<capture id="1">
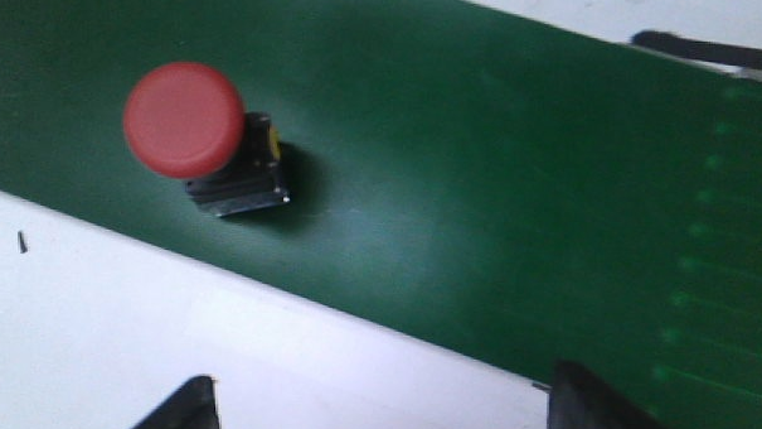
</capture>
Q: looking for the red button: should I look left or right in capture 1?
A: left
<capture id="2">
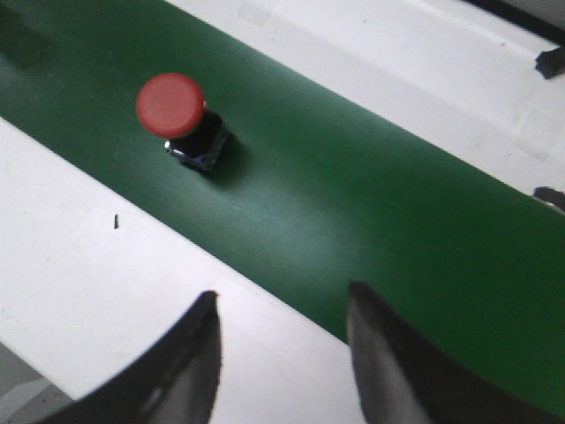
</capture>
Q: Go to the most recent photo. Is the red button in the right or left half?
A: left
